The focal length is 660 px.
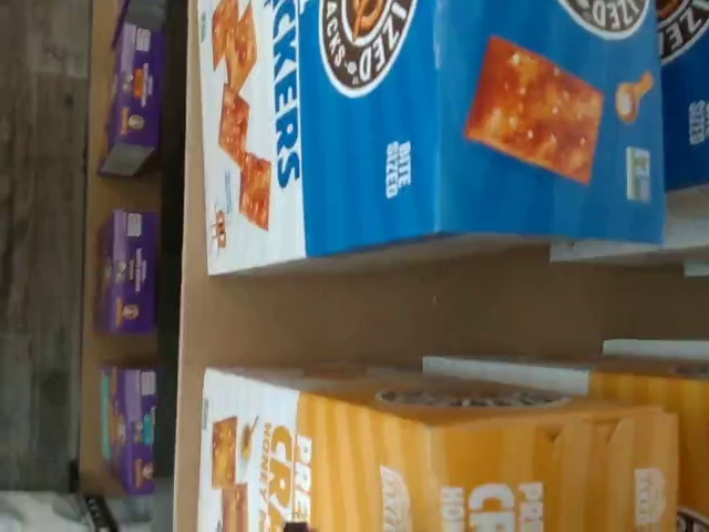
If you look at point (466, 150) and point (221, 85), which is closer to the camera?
point (466, 150)

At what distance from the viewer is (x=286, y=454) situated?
0.22 meters

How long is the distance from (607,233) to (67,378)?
37.57 inches

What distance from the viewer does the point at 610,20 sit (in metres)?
0.17

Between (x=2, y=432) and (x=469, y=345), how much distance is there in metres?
0.79

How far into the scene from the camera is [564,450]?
147 mm

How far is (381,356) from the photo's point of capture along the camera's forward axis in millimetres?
376

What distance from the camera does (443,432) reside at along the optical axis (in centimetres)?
14.0

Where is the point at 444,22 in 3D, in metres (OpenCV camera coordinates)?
(0.018, -0.057, 0.150)

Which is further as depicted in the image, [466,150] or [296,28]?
[296,28]

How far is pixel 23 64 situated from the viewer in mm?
965

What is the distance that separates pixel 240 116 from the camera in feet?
0.90

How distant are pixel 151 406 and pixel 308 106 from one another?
617 mm

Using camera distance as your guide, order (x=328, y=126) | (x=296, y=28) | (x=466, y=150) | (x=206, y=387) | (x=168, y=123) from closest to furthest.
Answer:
(x=466, y=150) < (x=328, y=126) < (x=296, y=28) < (x=206, y=387) < (x=168, y=123)

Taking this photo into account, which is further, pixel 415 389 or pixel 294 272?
pixel 294 272

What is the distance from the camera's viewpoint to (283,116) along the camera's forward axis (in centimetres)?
23.2

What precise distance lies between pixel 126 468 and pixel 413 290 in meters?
0.51

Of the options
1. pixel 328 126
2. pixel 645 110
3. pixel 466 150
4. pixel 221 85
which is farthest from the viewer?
pixel 221 85

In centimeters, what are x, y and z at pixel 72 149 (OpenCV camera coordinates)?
(-42.8, -18.9, 98.9)

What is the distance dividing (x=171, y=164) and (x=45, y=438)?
0.73 meters

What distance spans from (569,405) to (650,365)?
5.99 inches

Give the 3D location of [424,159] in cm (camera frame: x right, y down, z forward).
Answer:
(1.4, -2.7, 15.3)

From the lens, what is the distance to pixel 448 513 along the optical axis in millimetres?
138
